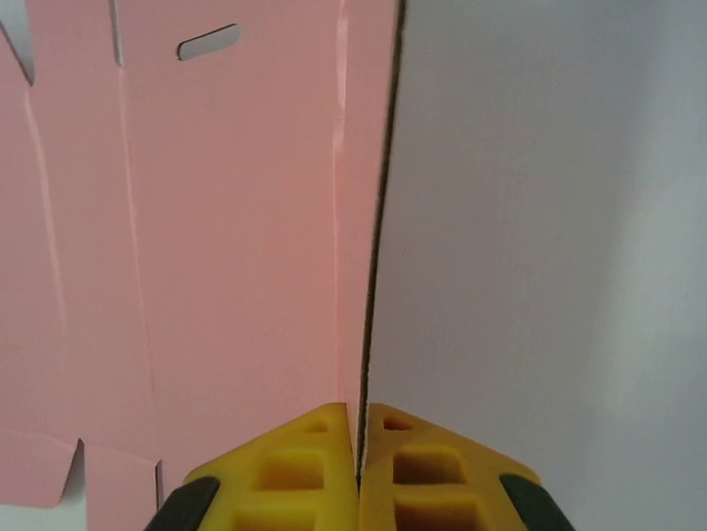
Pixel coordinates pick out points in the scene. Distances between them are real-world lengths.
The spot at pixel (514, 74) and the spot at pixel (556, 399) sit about 14.0 centimeters from each other.
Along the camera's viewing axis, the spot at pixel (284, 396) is 17.4 centimeters out.
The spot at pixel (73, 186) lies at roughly 16.1 centimeters from the camera.
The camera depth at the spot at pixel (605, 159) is 18.3 centimeters.
